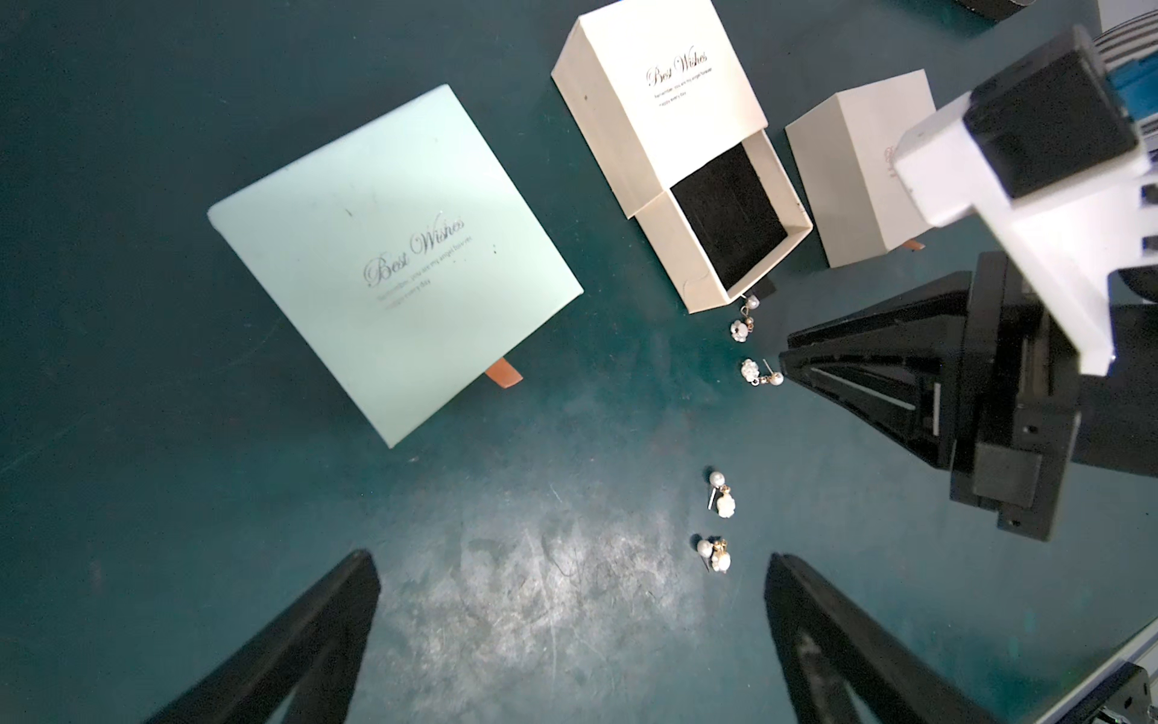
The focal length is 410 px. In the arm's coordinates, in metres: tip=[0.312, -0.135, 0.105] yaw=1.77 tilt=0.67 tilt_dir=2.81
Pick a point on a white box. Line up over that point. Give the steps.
White box: at (649, 76)
Where the gripper would land: (497, 494)
Gap right in the picture: about 0.059 m
Gap up in the picture: about 0.176 m
Picture right, in the arm's axes = (cos(yaw), sin(yaw)) = (cos(1.77), sin(1.77)) = (-0.198, 0.980)
Picture up, in the arm's axes = (-sin(yaw), cos(yaw)) = (-0.980, -0.198)
Move = gap right * picture right + gap up * picture up = 0.059 * (-0.198, 0.980) + 0.176 * (-0.980, -0.198) = (-0.184, 0.023) m
New position = tip + move = (0.312, -0.135) + (-0.184, 0.023) = (0.128, -0.112) m
Distance to move = sqrt((-0.184)^2 + 0.023^2) = 0.185 m
Lined up before moving (within 0.02 m)? 0.185 >= 0.02, so no
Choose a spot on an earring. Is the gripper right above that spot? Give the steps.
Earring: at (742, 325)
Where the gripper would land: (497, 494)
Gap right in the picture: about 0.138 m
Gap up in the picture: about 0.078 m
Picture right, in the arm's axes = (cos(yaw), sin(yaw)) = (cos(1.77), sin(1.77)) = (-0.198, 0.980)
Picture up, in the arm's axes = (-sin(yaw), cos(yaw)) = (-0.980, -0.198)
Move = gap right * picture right + gap up * picture up = 0.138 * (-0.198, 0.980) + 0.078 * (-0.980, -0.198) = (-0.104, 0.120) m
New position = tip + move = (0.312, -0.135) + (-0.104, 0.120) = (0.208, -0.015) m
Distance to move = sqrt((-0.104)^2 + 0.120^2) = 0.159 m
Lined up (within 0.02 m)? 0.159 >= 0.02, so no
